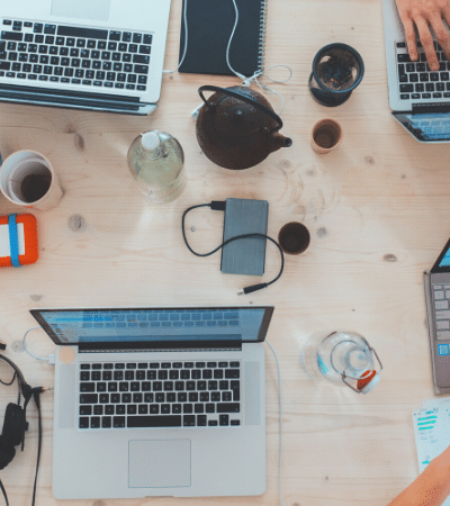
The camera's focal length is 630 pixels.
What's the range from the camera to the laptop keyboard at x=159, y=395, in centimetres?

Maybe 105 centimetres.

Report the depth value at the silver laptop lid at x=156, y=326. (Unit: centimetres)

The depth is 101 centimetres.

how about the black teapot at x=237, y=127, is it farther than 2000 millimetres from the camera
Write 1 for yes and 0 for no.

0

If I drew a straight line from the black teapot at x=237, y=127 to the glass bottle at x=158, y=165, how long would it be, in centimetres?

About 16 centimetres, straight-line.

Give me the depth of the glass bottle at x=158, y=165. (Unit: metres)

It's roughly 1.02 metres from the lens.

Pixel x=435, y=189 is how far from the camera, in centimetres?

Looks like 111 centimetres.

